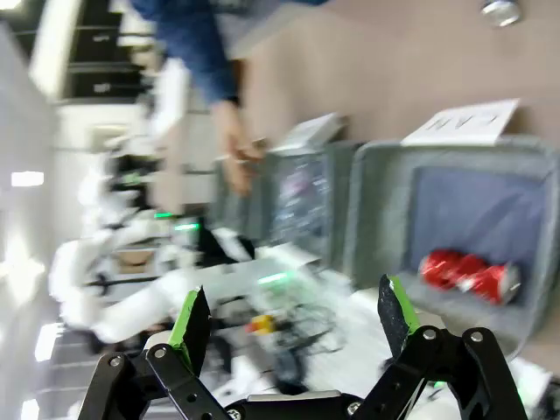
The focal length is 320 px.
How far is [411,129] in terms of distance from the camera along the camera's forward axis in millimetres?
466

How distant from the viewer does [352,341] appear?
81.4cm

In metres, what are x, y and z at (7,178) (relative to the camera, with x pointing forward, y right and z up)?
(2.576, -3.010, 0.411)

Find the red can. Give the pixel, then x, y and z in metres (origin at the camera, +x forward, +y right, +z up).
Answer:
(468, 273), at (0.344, 0.233, -0.071)

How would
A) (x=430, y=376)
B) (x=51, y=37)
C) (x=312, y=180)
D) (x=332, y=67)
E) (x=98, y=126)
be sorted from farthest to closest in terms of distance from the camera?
1. (x=98, y=126)
2. (x=51, y=37)
3. (x=312, y=180)
4. (x=332, y=67)
5. (x=430, y=376)

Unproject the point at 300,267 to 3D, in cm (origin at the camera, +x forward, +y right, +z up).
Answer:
(58.8, 3.8, -9.5)

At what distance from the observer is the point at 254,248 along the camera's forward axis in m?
0.986

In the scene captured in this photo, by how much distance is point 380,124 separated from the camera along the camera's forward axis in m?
0.524

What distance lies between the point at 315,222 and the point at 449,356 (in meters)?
0.605

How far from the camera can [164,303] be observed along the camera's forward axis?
2.970 feet

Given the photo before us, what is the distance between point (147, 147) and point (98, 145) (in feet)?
2.989

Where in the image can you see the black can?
[500, 11]

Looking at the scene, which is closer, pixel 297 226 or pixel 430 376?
pixel 430 376

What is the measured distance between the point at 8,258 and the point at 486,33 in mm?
3960

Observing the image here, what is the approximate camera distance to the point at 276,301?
107.7 centimetres

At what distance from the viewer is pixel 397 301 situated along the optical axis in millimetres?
123

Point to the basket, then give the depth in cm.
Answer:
(377, 210), 47.8 cm

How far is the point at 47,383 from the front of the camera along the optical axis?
274.9 cm

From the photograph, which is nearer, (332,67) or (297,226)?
(332,67)

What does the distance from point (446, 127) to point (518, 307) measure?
24.5 cm
